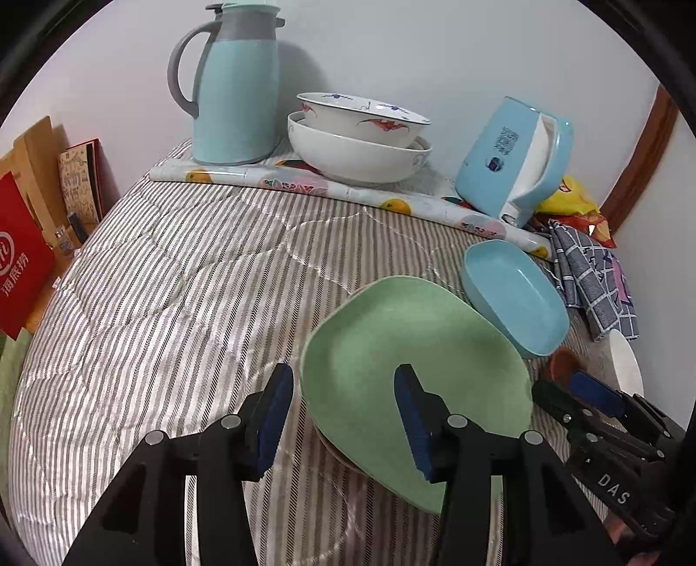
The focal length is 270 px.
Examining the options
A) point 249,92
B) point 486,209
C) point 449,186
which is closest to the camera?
point 249,92

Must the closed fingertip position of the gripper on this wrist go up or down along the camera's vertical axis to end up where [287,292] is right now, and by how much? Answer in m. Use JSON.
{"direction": "up", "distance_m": 0.043}

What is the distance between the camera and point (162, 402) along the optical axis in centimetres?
14.2

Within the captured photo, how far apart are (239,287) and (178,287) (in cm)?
5.6

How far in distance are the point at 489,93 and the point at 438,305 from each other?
1.402 feet

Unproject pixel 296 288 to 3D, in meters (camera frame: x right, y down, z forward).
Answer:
(-0.039, -0.012, 0.219)

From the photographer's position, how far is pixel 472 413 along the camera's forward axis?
0.524 feet

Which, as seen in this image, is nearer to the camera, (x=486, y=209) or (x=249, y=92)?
(x=249, y=92)

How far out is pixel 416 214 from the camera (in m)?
0.304

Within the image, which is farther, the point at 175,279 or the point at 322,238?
the point at 322,238

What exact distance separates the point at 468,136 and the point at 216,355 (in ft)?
1.680

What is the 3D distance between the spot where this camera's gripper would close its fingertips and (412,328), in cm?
8.3

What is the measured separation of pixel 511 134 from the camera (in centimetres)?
26.5

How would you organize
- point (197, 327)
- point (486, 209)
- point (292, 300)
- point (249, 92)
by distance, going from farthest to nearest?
point (486, 209), point (249, 92), point (292, 300), point (197, 327)

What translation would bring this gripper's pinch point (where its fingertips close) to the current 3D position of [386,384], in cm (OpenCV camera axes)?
(2.8, 1.8, 3.7)

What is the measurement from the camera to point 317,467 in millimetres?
143

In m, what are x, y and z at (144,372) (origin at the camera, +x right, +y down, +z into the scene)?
(-0.143, 0.050, 0.148)

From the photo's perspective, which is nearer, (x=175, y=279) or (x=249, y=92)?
(x=175, y=279)

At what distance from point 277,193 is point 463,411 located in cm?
29.2

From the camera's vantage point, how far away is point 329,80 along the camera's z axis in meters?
0.322

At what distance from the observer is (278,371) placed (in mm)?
108

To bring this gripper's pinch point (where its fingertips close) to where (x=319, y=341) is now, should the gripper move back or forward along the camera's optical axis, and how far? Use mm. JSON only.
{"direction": "forward", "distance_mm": 28}

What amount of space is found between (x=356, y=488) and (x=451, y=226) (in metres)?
0.309

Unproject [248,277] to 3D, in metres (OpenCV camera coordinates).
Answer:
(-0.081, -0.022, 0.216)

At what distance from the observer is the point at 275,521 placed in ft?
0.380

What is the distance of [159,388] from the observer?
147 mm

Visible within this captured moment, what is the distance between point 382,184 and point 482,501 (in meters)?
0.338
